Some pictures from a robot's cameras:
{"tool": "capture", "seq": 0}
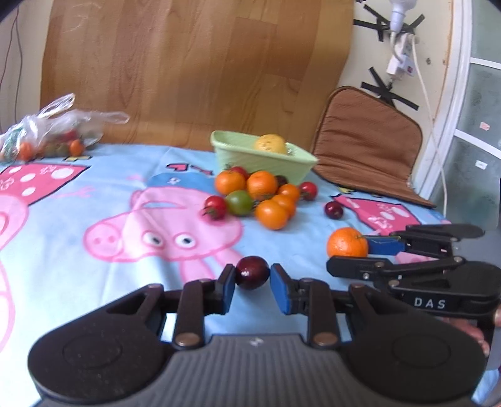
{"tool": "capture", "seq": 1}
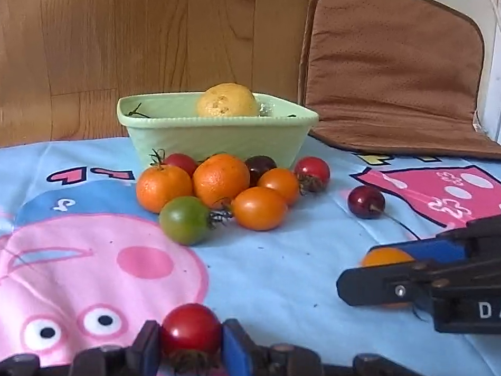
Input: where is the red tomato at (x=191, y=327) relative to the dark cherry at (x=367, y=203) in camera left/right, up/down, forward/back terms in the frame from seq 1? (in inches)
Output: Left by 4.8 inches, down by 2.3 inches, back by 4.6 inches
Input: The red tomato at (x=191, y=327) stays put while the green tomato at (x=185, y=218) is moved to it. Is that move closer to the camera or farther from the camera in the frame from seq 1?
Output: Closer
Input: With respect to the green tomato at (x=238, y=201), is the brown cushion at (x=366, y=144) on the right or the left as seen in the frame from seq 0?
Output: Right
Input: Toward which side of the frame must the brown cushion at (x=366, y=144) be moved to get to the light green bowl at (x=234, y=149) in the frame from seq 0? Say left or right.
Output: Left
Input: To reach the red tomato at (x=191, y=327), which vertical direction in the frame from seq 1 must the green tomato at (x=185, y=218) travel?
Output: Down
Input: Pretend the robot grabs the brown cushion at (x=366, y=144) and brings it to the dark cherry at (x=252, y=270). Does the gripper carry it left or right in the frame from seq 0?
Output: Left
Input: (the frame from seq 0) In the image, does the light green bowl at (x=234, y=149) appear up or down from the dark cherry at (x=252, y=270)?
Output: Up
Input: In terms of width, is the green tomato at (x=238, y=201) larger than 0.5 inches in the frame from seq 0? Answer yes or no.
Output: Yes
